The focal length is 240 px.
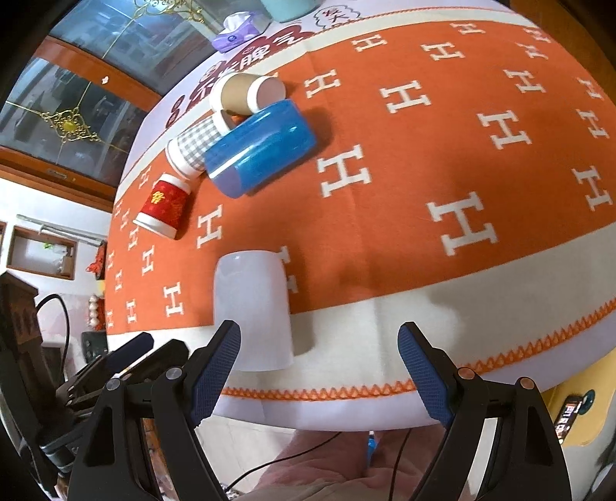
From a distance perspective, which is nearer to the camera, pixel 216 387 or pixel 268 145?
pixel 216 387

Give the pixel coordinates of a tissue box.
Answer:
(236,32)

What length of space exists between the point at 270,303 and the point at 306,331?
0.159 feet

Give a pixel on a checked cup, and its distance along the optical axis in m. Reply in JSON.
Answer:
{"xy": [192, 148], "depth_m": 0.250}

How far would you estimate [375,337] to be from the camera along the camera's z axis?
0.182m

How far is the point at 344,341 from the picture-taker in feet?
0.630

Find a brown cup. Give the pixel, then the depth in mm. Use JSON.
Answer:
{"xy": [244, 92], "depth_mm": 230}

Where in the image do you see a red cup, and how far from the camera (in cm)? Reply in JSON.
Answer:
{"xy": [164, 204], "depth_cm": 26.6}

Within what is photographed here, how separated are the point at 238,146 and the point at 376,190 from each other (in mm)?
139

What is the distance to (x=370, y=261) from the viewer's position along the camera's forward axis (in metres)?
0.194

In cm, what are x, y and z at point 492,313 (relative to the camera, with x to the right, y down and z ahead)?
(13.7, 3.8, 14.6)

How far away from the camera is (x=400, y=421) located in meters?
0.161

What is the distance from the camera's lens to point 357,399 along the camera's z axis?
0.179 meters

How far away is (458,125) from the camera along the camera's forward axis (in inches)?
6.86

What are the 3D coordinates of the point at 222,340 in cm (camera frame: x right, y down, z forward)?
(-4.4, 3.5, 10.0)

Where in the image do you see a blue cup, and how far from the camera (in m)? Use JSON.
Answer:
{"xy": [261, 148], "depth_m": 0.202}

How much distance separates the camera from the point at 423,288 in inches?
6.82

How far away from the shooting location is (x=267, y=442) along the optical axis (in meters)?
1.086

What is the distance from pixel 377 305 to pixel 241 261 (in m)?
0.115

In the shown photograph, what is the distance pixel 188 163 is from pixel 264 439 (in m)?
1.443

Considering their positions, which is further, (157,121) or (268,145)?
(157,121)

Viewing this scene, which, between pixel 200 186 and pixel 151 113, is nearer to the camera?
pixel 200 186
